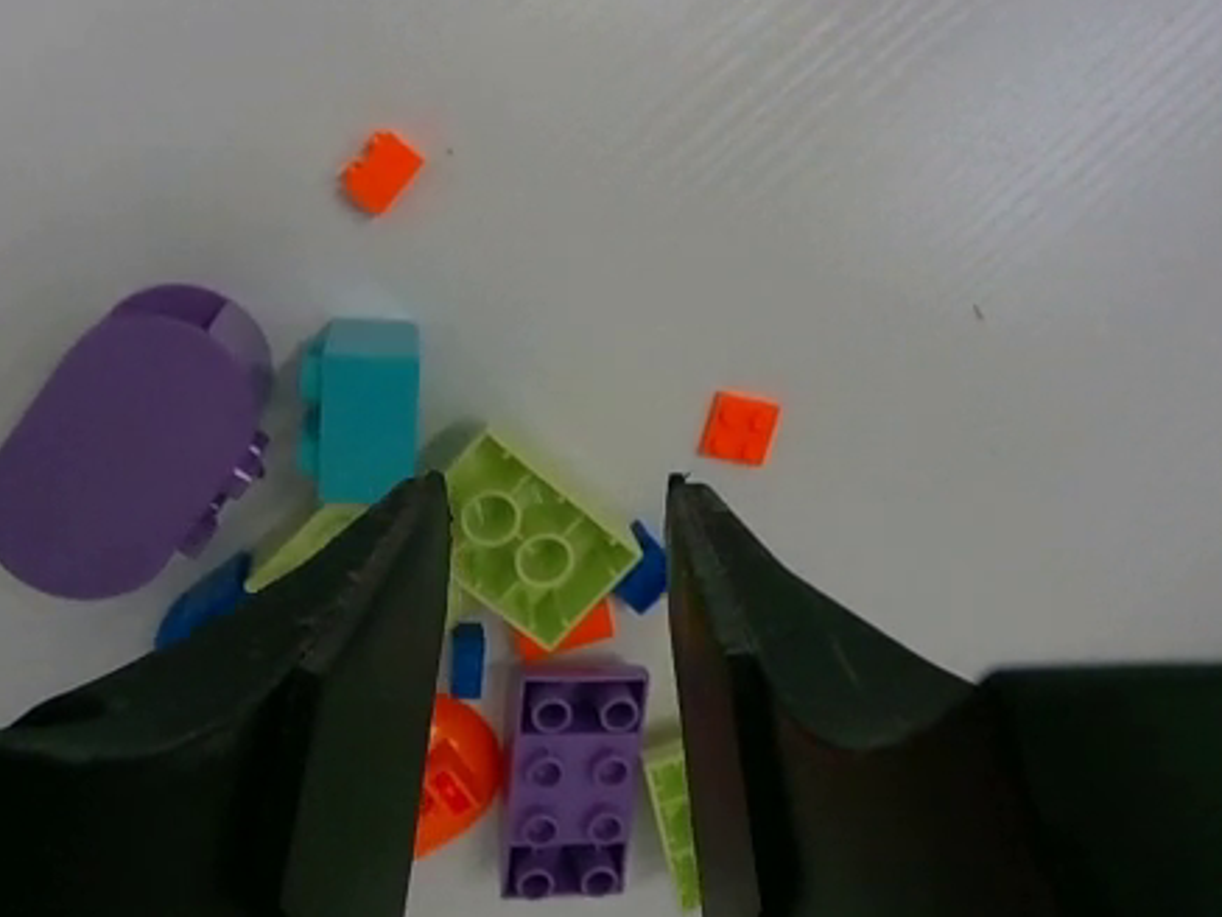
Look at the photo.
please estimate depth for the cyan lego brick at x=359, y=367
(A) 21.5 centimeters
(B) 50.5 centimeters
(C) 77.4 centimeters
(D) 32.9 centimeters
A
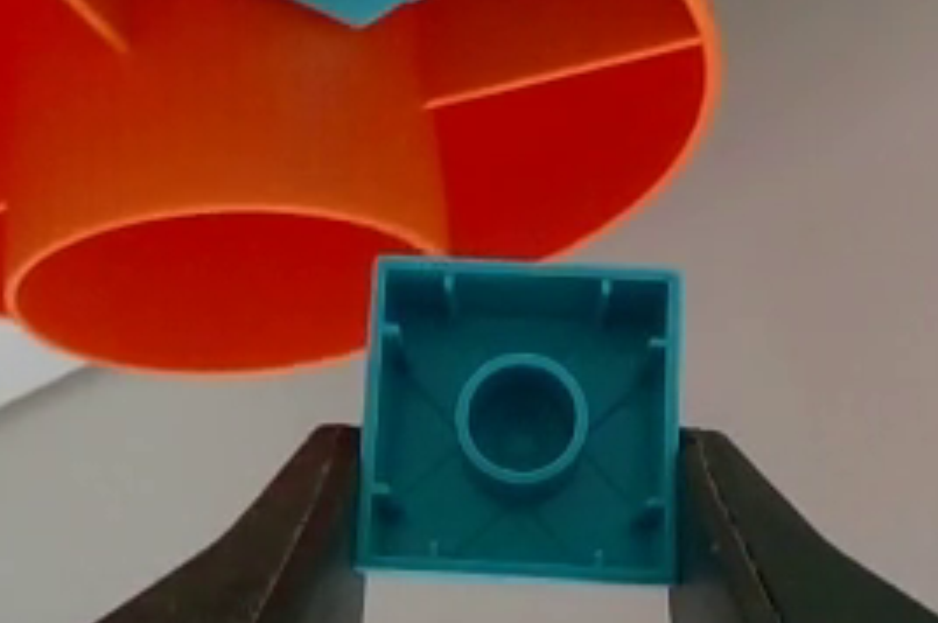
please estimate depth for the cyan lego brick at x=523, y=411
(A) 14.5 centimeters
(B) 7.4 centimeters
A
